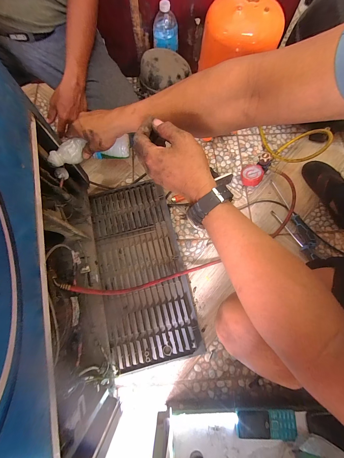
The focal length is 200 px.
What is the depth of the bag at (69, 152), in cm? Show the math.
Edges: (48, 155), (83, 150)
Actual size across the view ≈ 7.5 cm
Size in the image = √((83 − 48)² + (155 − 150)²) = 35 px
Distance from the camera = focal length × actual size / size in the image = 200 × 7.5 / 35 = 42.9 cm
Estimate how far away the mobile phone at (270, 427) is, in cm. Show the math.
Edges: (236, 425), (296, 425)
Actual size across the view ≈ 12.6 cm
Size in the image = 296 − 236 = 60 px
Distance from the camera = focal length × actual size / size in the image = 200 × 12.6 / 60 = 42.0 cm
